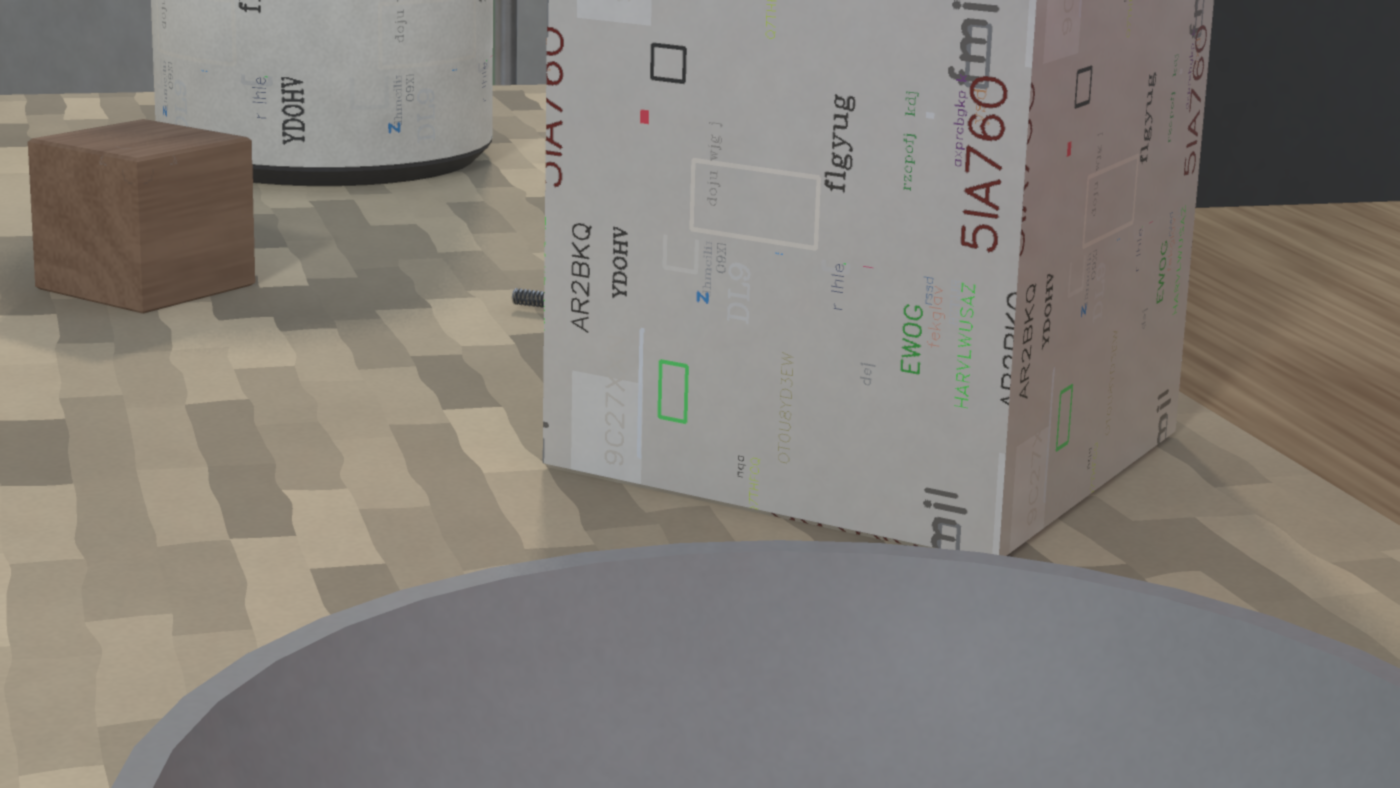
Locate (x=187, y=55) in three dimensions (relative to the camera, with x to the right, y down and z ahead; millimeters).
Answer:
(-108, -71, 504)

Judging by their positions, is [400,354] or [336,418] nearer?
[336,418]

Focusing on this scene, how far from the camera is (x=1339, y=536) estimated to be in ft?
1.03

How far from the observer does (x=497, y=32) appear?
5.690ft

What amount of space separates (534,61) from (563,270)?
9.784 ft

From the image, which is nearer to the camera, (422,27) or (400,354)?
(400,354)

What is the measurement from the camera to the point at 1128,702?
0.710ft

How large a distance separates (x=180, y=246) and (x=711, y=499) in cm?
13.2

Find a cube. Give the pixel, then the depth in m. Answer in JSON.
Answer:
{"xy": [142, 214], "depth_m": 0.399}

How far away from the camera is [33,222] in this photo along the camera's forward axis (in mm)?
414

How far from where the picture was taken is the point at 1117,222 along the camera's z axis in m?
0.32

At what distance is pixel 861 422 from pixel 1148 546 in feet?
0.13

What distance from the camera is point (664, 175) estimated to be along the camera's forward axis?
310 millimetres

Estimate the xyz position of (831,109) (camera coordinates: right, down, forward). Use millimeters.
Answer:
(16, -35, 296)

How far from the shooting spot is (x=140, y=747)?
18.1 cm

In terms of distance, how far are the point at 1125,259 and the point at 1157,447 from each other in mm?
39

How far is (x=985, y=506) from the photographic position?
298 millimetres

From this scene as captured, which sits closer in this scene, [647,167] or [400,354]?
[647,167]
